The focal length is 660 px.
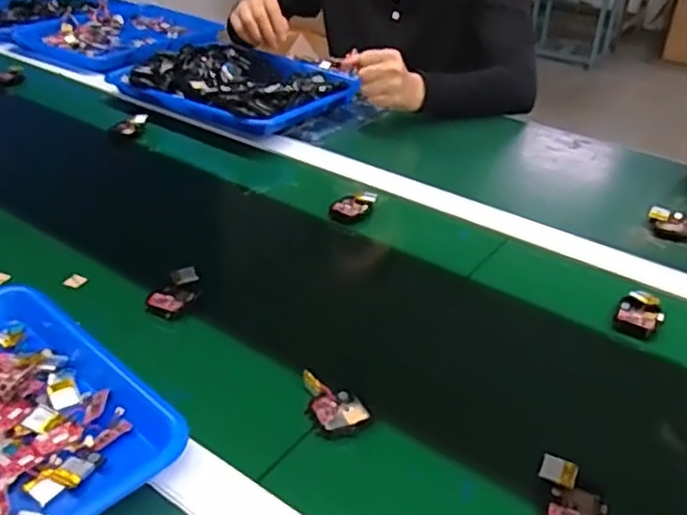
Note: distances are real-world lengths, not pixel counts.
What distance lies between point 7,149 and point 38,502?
1.17 meters

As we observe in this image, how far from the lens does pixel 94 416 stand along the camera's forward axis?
45.1 cm

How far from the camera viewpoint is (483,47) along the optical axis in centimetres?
101.4

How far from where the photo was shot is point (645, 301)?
1.917ft

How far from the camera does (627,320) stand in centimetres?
57.6

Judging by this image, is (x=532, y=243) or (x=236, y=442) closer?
(x=236, y=442)

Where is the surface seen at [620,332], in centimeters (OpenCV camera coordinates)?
(24.2, 6.6, 57.9)

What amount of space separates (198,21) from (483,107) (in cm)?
61.5

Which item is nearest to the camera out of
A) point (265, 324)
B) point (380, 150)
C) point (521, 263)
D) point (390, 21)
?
point (521, 263)

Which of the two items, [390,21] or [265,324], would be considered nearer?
[390,21]

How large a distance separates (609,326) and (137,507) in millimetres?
414

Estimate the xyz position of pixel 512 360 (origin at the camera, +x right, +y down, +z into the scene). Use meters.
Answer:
(0.223, 0.136, 0.871)

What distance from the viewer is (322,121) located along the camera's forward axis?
92.8 centimetres

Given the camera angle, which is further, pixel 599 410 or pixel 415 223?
pixel 599 410

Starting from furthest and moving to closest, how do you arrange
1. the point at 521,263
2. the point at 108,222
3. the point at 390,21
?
1. the point at 108,222
2. the point at 390,21
3. the point at 521,263

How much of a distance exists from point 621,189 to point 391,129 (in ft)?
1.07

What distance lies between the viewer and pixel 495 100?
3.183 feet

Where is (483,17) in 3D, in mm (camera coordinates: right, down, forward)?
(210, -362, 995)

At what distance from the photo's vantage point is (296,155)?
82.8 centimetres

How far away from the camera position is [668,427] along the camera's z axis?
0.76 metres

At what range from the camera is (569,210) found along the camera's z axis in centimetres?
88.4

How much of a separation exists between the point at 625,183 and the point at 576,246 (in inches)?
9.31

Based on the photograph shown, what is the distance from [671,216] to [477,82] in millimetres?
368
